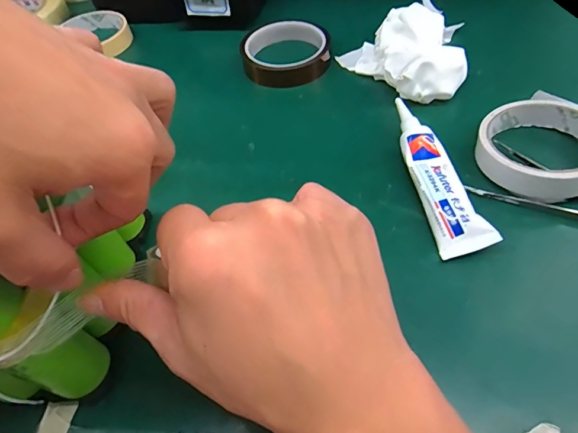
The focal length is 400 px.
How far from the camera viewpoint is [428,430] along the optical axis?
134mm

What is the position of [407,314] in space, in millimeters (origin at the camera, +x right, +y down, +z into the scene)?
(77, 63, 253)

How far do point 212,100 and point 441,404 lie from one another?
0.38 m

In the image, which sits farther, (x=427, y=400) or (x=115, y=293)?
(x=115, y=293)

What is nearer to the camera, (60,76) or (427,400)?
(60,76)

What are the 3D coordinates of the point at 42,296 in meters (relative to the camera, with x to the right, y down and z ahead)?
(-0.103, 0.034, 0.171)

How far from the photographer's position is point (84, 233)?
173 mm

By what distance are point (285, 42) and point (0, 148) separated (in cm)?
37.0

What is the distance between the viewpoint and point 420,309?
25.2 cm

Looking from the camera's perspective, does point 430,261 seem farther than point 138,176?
Yes

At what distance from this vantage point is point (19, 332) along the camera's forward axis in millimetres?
172

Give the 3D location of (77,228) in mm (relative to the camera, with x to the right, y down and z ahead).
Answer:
(-89, 5, 172)

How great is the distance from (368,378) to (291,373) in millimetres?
27

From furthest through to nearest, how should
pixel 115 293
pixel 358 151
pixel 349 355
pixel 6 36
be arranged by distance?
pixel 358 151
pixel 115 293
pixel 349 355
pixel 6 36

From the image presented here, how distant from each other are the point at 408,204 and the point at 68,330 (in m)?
0.22

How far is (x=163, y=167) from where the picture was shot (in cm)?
19.5

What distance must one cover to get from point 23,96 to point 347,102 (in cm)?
29.9

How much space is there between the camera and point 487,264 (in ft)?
0.83

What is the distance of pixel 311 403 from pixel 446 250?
16.5 centimetres

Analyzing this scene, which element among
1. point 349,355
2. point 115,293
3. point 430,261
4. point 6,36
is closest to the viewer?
point 6,36

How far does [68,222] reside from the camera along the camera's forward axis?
170mm

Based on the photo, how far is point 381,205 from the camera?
0.965 feet

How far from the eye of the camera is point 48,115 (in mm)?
114
